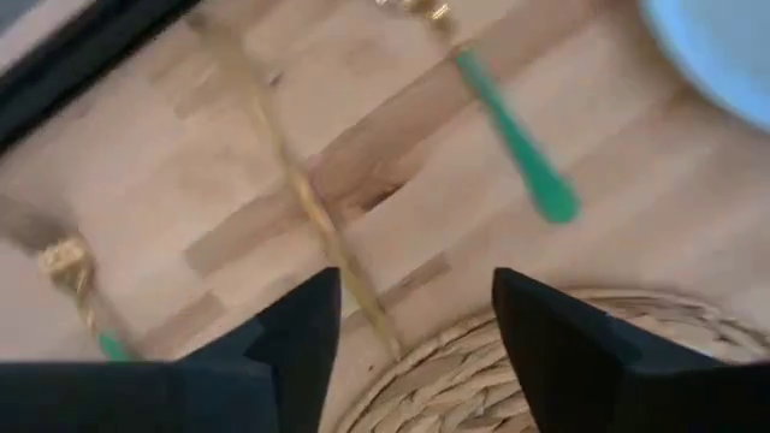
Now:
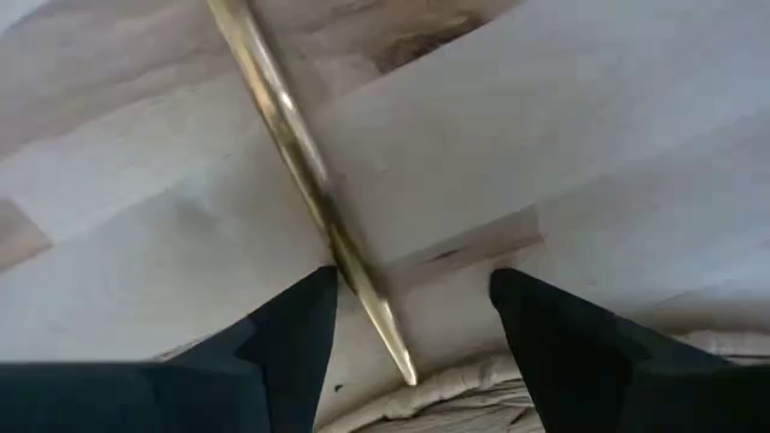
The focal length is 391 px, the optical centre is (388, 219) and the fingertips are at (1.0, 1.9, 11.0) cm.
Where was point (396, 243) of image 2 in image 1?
[383, 282]
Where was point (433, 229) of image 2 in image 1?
[398, 273]
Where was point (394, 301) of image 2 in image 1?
[387, 313]
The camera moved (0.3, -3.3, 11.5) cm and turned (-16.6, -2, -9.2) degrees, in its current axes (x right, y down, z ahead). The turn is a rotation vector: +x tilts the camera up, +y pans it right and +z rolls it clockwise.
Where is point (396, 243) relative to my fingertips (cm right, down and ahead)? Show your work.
Match in image 1: (383, 282)
Lens distortion: small
With the camera's turn undone = (383, 282) rotated by (16.6, 2, 9.2) degrees = (396, 168)
Shift in y = 168 - 243 = -75 px
Pixels from centre = 168 - 219 = -51 px
Depth = (focal length * move down - pixels from centre * move ahead) / shift = (391 * (-3.3) - (-51) * 11.5) / (-75) = (-1290.3 - (-586.5)) / (-75) = -703.8 / (-75) = 9.4 cm
Right of the camera = (x - centre x) * depth / focal length = (396 - 388) * 9.4 / 391 = 0.2 cm
Down from the camera = (y - centre y) * depth / focal length = (243 - 219) * 9.4 / 391 = 0.6 cm
From the fingertips = (right, down, depth) - fingertips = (0.2, 0.6, 9.4) - (1.0, 1.9, 11.0) = (-0.8, -1.3, -1.6) cm
Between the fingers? maybe
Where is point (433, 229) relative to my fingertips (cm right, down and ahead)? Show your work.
Match in image 1: (398, 273)
Lens distortion: small
With the camera's turn undone = (398, 273) rotated by (16.6, 2, 9.2) degrees = (412, 161)
Shift in y = 161 - 229 = -68 px
Pixels from centre = 161 - 219 = -58 px
Depth = (focal length * move down - pixels from centre * move ahead) / shift = (391 * (-3.3) - (-58) * 11.5) / (-68) = (-1290.3 - (-667)) / (-68) = -623.3 / (-68) = 9.2 cm
Right of the camera = (x - centre x) * depth / focal length = (433 - 388) * 9.2 / 391 = 1.1 cm
Down from the camera = (y - centre y) * depth / focal length = (229 - 219) * 9.2 / 391 = 0.2 cm
From the fingertips = (right, down, depth) - fingertips = (1.1, 0.2, 9.2) - (1.0, 1.9, 11.0) = (0.1, -1.7, -1.8) cm
Between the fingers? no
